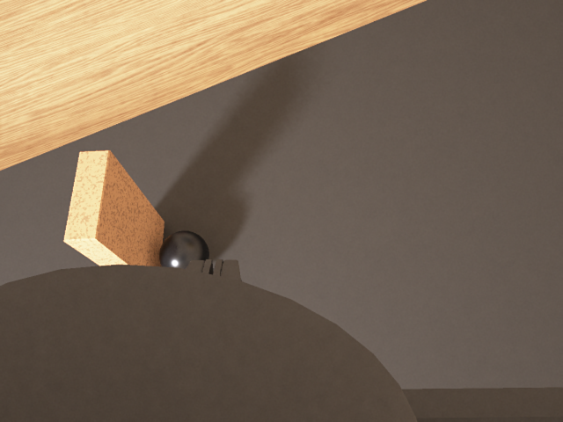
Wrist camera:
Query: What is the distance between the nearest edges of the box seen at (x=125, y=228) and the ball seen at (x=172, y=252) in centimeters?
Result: 0.5 cm
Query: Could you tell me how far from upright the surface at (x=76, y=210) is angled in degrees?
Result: 90 degrees
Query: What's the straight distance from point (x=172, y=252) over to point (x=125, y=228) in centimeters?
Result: 4.9 cm
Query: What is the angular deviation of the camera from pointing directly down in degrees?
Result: 23 degrees
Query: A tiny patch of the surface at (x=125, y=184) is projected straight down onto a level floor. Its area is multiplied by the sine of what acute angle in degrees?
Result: 0 degrees
